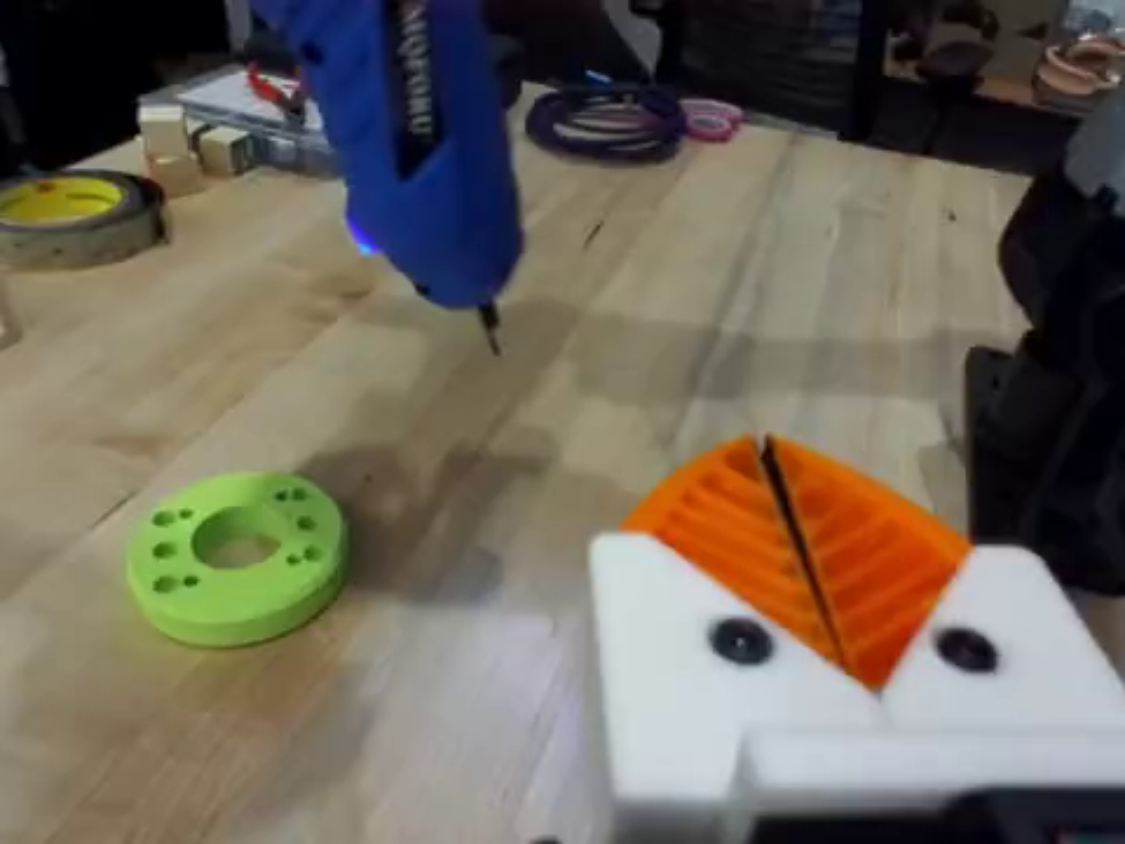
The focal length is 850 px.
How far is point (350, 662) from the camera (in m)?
0.337
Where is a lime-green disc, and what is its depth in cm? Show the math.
Location: (221, 608)
Opposite edges: (127, 560), (345, 560)
Size in pixels = 345 - 127 = 218 px
Real size ≈ 8.6 cm
Distance = focal length · real size / size in pixels = 850 · 8.6 / 218 = 33.5 cm
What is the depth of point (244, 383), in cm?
47.7
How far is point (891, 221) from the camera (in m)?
0.732
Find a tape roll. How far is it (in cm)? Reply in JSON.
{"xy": [64, 221], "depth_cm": 55.2}
